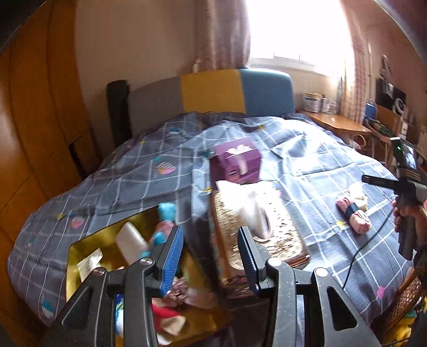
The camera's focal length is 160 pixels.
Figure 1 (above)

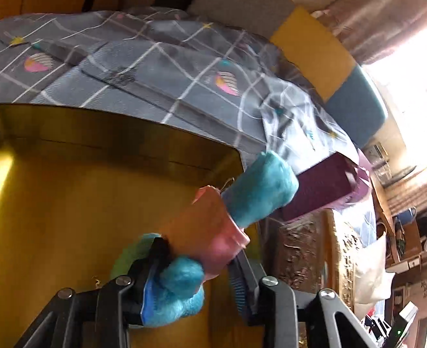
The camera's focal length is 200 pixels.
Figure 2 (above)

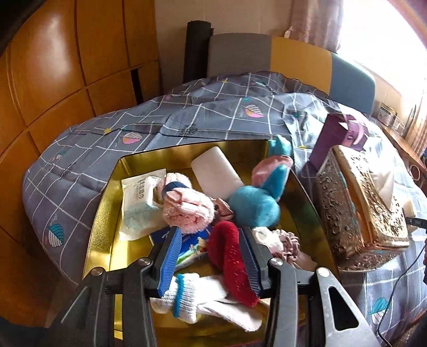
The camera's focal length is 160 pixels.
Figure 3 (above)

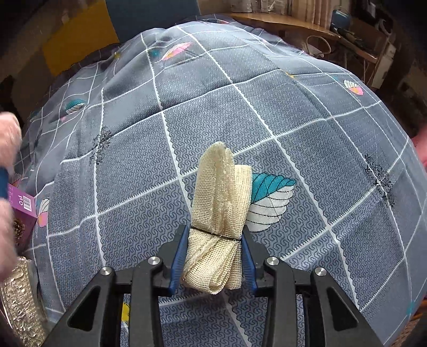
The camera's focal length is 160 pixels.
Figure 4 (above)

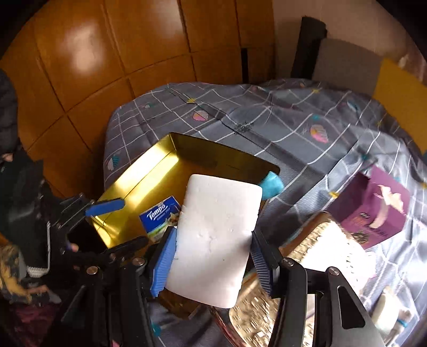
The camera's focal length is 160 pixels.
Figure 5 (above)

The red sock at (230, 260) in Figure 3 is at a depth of 14.4 centimetres.
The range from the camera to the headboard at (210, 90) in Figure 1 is 88.7 centimetres.
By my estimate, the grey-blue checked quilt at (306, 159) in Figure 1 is 52.1 centimetres from the camera.
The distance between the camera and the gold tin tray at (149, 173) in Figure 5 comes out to 37.4 centimetres.
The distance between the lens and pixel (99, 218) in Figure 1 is 40.8 centimetres.
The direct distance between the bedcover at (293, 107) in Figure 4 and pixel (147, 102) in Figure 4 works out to 19.9 centimetres.
